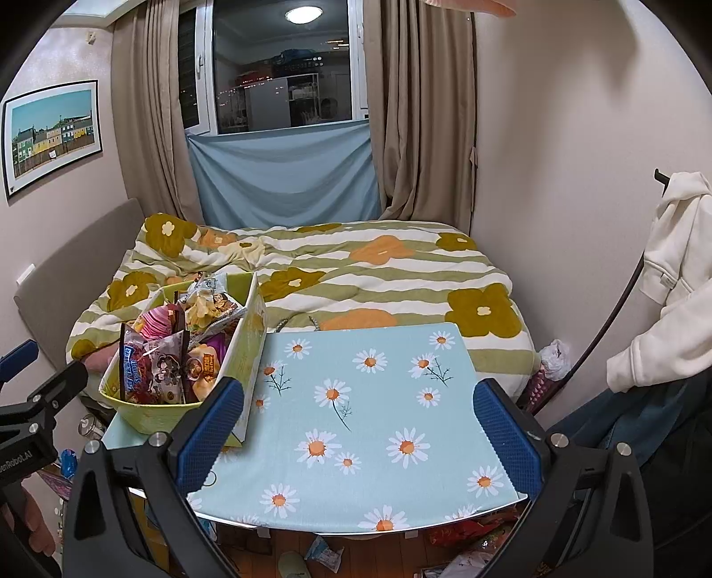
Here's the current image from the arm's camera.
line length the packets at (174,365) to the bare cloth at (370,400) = 31 centimeters
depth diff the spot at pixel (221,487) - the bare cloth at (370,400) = -13 centimeters
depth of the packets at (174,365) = 32 centimeters
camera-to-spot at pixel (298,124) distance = 136 centimeters
